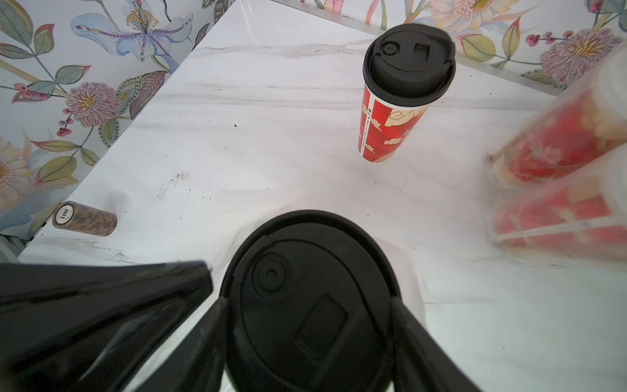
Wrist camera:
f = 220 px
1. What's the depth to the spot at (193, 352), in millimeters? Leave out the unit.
60
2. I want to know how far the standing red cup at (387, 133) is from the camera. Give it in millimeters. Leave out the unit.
272
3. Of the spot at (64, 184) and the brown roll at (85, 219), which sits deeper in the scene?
spot at (64, 184)
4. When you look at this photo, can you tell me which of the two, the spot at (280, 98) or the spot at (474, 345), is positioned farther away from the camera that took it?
spot at (280, 98)
